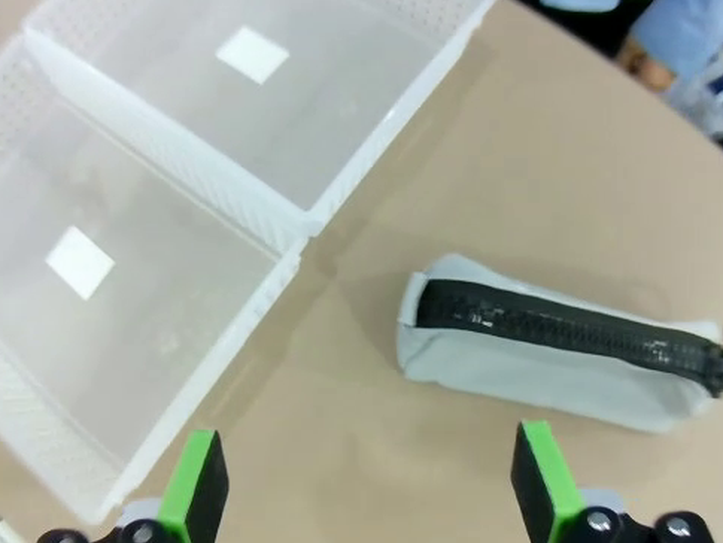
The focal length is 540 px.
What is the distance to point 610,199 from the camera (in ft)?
1.248

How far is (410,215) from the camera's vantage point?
37.6 centimetres

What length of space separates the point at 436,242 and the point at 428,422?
123 mm

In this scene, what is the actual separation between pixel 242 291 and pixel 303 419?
0.313 feet

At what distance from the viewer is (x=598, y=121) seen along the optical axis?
0.395 m

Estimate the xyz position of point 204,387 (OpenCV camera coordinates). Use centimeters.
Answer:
(-8.4, 6.2, 27.9)

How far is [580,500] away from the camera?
0.097 meters

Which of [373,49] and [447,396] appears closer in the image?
[447,396]

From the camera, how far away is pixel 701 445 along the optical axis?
33.9cm

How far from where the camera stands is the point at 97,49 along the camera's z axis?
40.6 cm

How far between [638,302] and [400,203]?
0.626 feet

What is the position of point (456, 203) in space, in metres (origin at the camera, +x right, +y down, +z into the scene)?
(0.068, -0.048, 0.379)

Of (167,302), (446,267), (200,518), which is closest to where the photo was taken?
(200,518)

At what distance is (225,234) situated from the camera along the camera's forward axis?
0.371 m

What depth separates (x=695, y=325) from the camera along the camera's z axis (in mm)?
304

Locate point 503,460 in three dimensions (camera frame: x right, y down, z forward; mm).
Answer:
(95, 126, 340)

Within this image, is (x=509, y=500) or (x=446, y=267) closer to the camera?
(x=446, y=267)

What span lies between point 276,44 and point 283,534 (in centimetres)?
36.6

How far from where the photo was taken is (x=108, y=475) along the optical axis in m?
0.317

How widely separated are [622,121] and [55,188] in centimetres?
45.7

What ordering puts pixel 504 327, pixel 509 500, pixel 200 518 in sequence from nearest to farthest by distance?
pixel 200 518
pixel 504 327
pixel 509 500

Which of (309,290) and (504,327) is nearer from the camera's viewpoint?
(504,327)

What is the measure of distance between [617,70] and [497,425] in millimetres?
310
